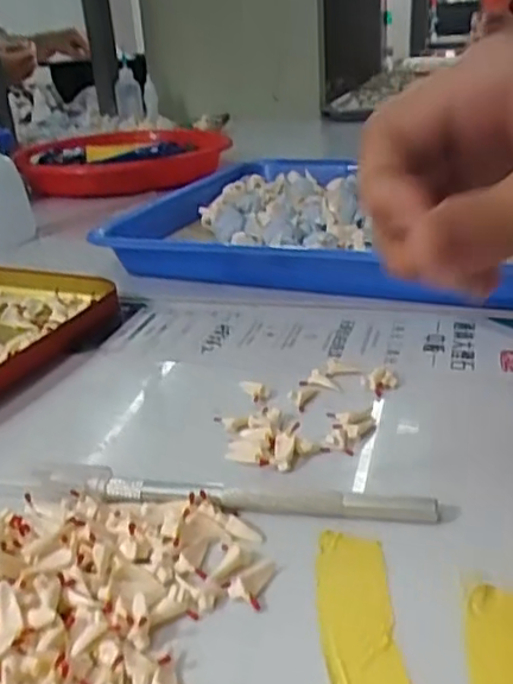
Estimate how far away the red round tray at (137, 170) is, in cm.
73.1
